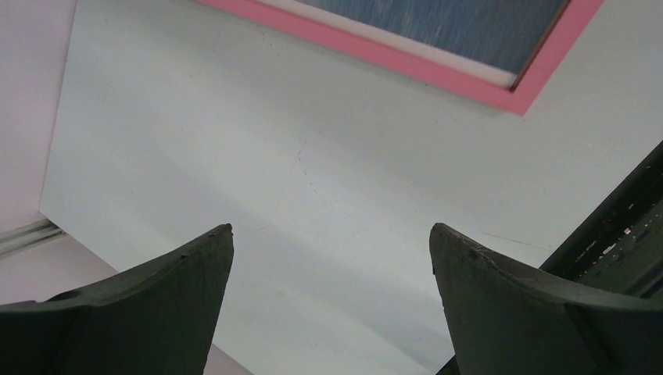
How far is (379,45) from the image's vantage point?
14.26 inches

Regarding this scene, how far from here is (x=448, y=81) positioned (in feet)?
1.164

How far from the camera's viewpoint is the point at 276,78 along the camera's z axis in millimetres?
415

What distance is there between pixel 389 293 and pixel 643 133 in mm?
320

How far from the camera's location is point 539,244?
0.374 metres

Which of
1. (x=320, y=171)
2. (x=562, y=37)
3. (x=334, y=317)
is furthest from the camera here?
(x=334, y=317)

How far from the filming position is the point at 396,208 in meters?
0.412

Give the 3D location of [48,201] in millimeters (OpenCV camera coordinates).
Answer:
(-513, 25, 599)

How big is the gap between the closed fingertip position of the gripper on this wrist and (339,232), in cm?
29.6

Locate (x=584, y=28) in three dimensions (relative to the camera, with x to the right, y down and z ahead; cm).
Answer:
(23.0, -14.6, 30.6)

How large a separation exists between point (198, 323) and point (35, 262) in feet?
2.237

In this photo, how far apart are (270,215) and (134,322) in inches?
15.53

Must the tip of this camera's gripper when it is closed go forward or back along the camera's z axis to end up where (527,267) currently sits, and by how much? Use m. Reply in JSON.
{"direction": "back", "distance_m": 0.057}

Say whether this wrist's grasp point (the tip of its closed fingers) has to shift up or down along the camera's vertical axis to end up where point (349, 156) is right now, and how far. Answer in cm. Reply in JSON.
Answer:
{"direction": "up", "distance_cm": 5.7}

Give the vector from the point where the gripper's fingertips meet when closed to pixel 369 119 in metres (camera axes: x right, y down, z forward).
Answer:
(0.043, -0.099, 0.245)

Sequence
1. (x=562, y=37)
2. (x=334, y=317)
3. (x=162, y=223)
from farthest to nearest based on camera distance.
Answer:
(x=162, y=223) → (x=334, y=317) → (x=562, y=37)

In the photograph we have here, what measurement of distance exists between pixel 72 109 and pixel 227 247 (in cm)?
55.7

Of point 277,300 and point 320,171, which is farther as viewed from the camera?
point 277,300

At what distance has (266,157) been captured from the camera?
447mm

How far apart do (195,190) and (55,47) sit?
290 mm

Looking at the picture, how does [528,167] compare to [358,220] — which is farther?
[358,220]

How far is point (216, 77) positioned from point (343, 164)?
0.665ft

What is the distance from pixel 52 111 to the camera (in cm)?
53.5

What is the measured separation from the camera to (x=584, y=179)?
1.131ft

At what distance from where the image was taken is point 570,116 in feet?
1.097

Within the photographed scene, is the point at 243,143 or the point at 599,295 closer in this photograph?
the point at 599,295

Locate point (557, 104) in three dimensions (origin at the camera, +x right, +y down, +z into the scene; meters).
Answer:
(0.224, -0.084, 0.335)
